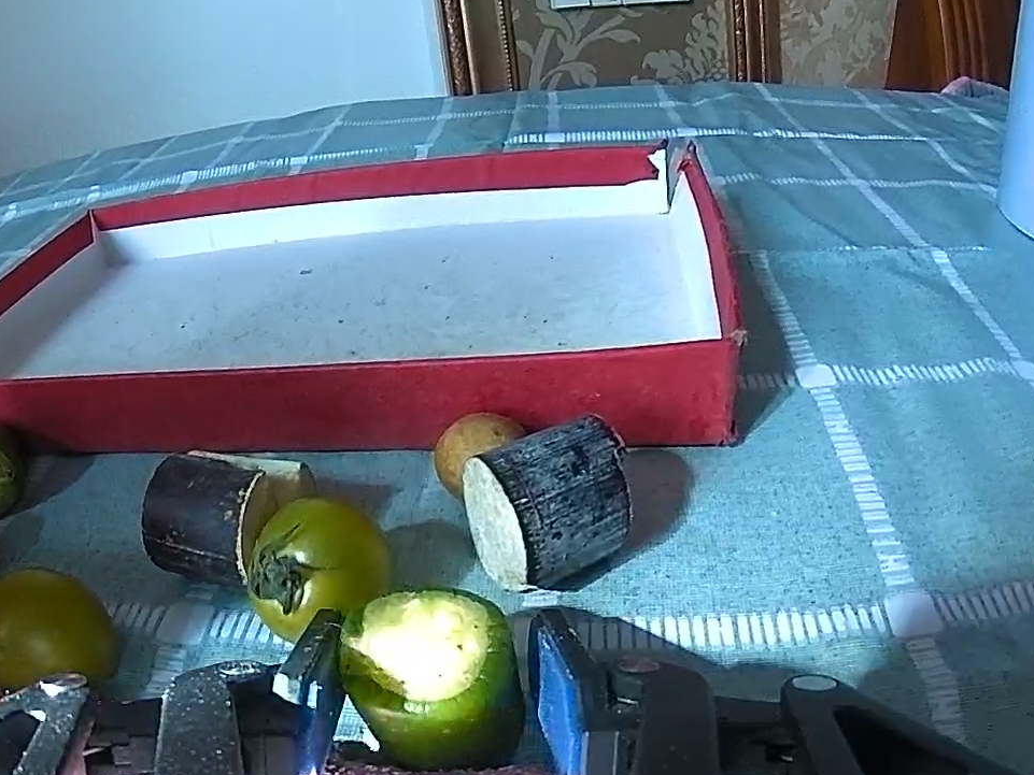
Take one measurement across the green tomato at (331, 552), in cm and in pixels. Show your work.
Actual span ≈ 3.1 cm
Opposite edges: (250, 591), (379, 530)
Span in pixels = √((379 − 250)² + (591 − 530)²) = 143 px
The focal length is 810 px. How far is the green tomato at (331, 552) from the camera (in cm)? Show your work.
Distance = focal length × actual span ÷ span in pixels = 810 × 3.1 ÷ 143 = 17.6 cm
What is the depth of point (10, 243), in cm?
52.0
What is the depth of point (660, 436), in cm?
22.3
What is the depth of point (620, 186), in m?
0.360
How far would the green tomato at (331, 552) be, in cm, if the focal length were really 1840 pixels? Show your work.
Distance = focal length × actual span ÷ span in pixels = 1840 × 3.1 ÷ 143 = 39.9 cm
